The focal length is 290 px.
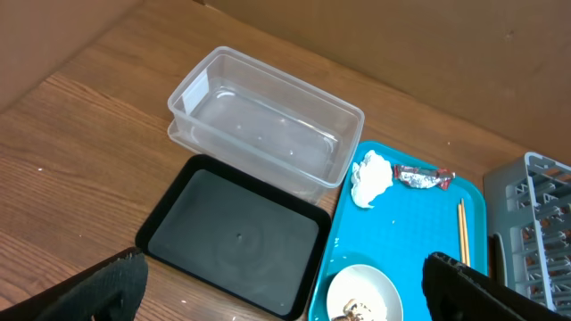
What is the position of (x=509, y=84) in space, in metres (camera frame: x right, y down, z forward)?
(0.497, -0.172, 0.638)

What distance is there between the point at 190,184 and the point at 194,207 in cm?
4.5

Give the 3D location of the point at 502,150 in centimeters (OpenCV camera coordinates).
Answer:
(55.3, -2.9, 73.3)

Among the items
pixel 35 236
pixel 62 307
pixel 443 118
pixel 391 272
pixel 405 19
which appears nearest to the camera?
pixel 62 307

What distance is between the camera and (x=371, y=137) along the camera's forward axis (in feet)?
2.17

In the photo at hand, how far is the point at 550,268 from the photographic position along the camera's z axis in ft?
1.84

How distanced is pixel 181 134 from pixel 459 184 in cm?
59.4

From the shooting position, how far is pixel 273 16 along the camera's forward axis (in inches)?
28.56

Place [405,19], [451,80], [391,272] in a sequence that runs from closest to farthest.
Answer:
[391,272]
[405,19]
[451,80]

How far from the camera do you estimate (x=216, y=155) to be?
0.53m

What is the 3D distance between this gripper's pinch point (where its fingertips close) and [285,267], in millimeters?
408

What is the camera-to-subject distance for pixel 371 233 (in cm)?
54.1

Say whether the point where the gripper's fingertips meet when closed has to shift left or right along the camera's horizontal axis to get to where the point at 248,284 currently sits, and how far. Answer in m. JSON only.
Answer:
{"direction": "left", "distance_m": 0.059}

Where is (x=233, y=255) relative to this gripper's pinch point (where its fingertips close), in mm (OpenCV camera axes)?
(-85, 119, 376)

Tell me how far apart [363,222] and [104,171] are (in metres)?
0.47

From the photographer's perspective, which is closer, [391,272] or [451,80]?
[391,272]

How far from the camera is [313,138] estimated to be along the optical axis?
0.62 meters

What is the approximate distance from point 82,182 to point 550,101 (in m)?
0.95

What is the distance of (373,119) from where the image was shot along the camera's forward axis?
0.69 m

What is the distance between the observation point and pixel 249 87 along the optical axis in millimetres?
612

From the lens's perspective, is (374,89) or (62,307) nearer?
(62,307)

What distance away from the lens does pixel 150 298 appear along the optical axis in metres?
0.42

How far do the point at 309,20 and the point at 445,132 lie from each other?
1.427ft

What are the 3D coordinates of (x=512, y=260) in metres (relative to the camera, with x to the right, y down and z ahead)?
(0.408, 0.179, 0.517)

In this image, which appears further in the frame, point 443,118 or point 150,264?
point 443,118

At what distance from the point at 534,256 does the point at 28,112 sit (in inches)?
36.37

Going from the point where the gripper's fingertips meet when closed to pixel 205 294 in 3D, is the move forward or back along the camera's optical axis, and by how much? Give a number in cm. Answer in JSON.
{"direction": "forward", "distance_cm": 34.0}
